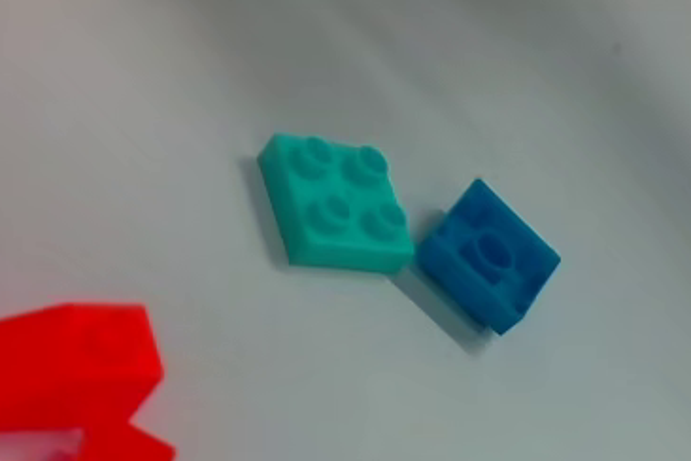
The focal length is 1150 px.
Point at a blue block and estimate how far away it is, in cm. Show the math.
Position in the image: (484, 252)
Edge pixels: (444, 219), (531, 301)
Size in pixels = √((531 − 444)² + (301 − 219)²) = 120 px
True size ≈ 3.0 cm
Distance = focal length × true size / size in pixels = 1150 × 3.0 / 120 = 28.8 cm
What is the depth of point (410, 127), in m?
0.318
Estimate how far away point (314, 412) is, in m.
0.247
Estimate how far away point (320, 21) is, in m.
0.319
